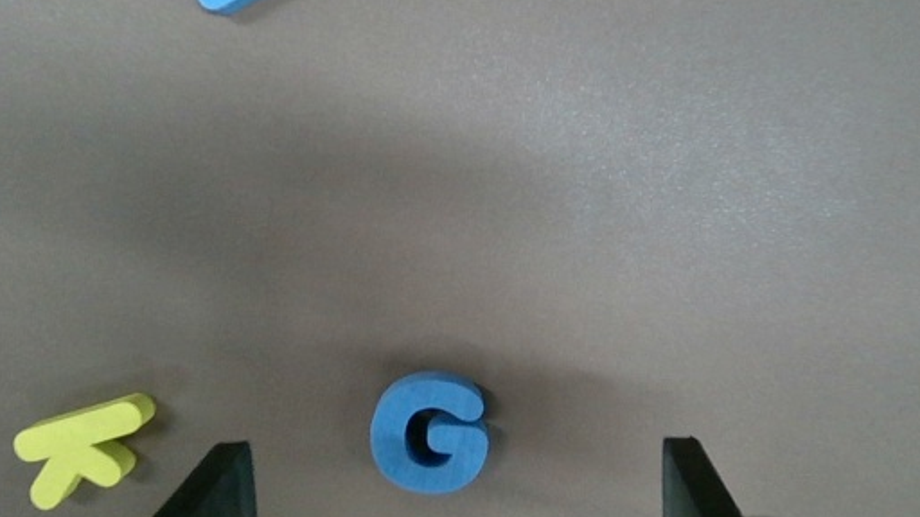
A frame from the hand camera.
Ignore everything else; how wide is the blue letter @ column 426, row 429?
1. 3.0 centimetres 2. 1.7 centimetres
1.
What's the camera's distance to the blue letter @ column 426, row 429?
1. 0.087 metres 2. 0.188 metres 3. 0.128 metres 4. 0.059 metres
2.
